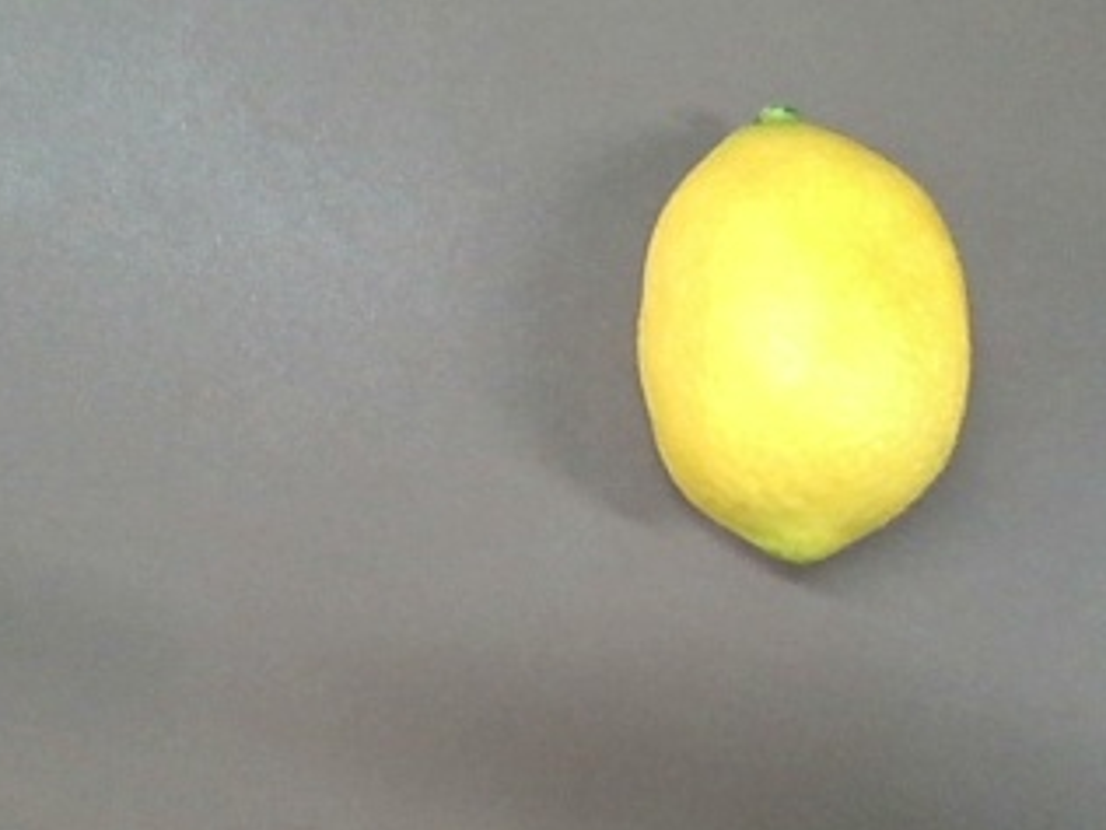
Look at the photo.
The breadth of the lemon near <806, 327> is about 7.1 cm.
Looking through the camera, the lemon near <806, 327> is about 24.8 cm away.
